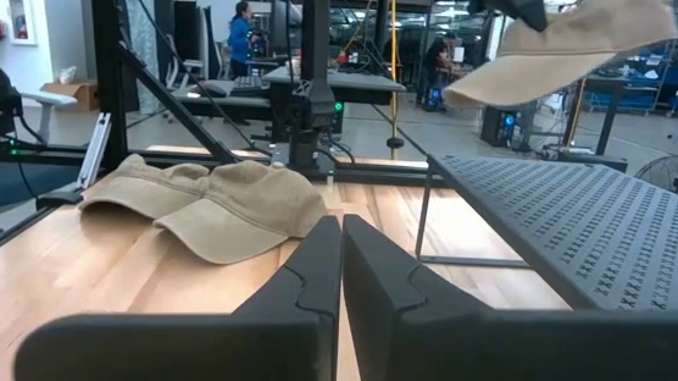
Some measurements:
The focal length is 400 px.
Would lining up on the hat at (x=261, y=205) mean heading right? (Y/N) N
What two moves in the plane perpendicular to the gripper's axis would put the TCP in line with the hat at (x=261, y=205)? 0.075 m left and 0.188 m down
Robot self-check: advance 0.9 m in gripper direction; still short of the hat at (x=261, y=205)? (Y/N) N
